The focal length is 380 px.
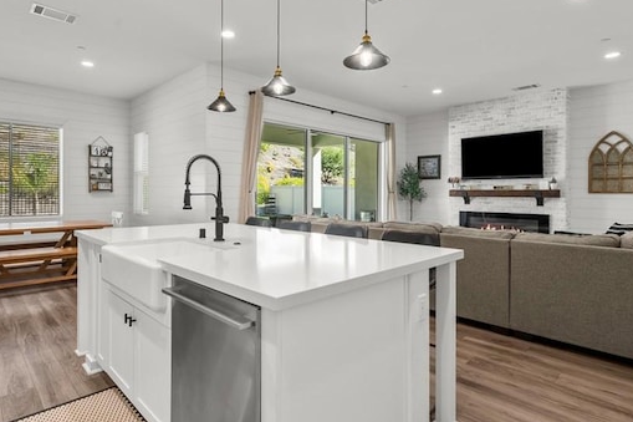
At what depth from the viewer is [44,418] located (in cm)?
195

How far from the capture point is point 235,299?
125 cm

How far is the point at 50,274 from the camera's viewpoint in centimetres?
504

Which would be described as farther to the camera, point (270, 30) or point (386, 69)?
point (386, 69)

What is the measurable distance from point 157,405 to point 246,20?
3.43m

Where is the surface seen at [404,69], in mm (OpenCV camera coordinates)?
(1254, -2040, 5390)

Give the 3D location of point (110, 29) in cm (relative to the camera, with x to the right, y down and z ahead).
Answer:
(-221, -194, 379)

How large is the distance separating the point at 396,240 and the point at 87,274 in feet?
7.09

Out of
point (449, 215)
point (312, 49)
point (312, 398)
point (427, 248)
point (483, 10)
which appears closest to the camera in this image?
point (312, 398)

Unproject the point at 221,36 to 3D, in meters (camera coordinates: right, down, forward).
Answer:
(-1.05, -1.93, 4.02)

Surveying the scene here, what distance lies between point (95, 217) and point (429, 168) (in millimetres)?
6822

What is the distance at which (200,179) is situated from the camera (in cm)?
498

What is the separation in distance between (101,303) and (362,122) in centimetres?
635

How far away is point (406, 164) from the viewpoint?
877cm

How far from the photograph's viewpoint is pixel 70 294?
4249 mm

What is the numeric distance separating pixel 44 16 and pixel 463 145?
7074 mm

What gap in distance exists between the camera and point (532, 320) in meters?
3.07

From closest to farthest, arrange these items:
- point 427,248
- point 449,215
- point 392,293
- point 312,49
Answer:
point 392,293 → point 427,248 → point 312,49 → point 449,215

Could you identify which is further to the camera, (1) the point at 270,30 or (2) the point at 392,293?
(1) the point at 270,30

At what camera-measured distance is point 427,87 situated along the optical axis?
6.40m

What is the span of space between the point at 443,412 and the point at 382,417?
64 cm

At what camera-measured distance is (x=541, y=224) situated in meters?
6.91

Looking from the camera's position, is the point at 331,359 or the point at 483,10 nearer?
the point at 331,359
